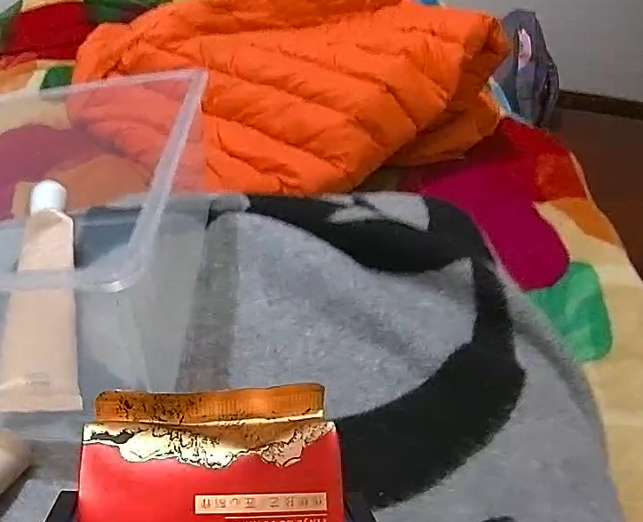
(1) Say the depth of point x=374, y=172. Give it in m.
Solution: The camera is 0.515m from point x=374, y=172.
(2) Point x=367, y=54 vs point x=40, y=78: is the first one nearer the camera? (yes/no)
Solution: yes
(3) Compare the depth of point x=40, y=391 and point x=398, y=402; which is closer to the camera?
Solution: Point x=40, y=391 is the nearer one.
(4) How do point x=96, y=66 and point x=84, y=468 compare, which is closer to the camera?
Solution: Point x=84, y=468, it seems.
